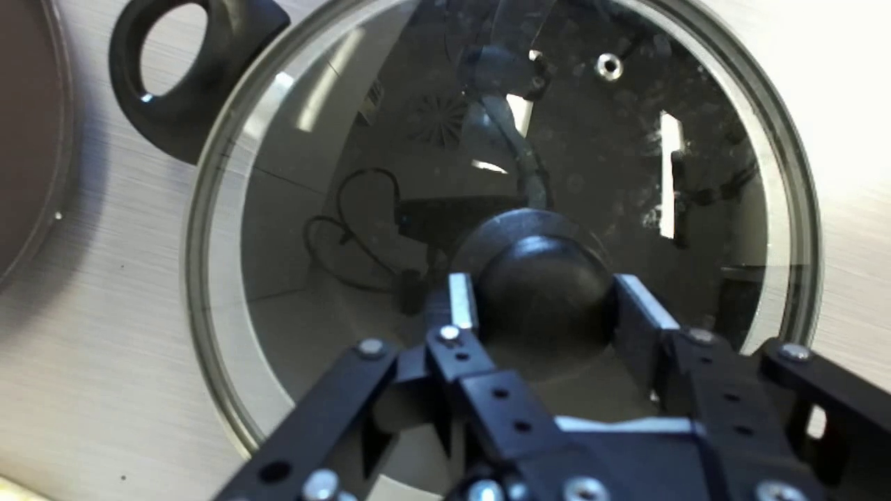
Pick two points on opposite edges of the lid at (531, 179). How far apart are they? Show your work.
Actual size ≈ 24.4 cm
Edge pixels: (187, 245), (793, 129)
Apparent size = √((793 - 187)² + (245 - 129)²) = 617 px
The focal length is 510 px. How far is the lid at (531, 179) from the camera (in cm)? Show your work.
Distance from the camera = focal length · actual size / apparent size = 510 · 24.4 / 617 = 20.2 cm
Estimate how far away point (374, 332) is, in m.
0.209
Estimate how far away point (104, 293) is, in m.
0.343
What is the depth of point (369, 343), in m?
0.117
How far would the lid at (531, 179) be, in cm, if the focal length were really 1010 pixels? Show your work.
Distance from the camera = focal length · actual size / apparent size = 1010 · 24.4 / 617 = 39.9 cm
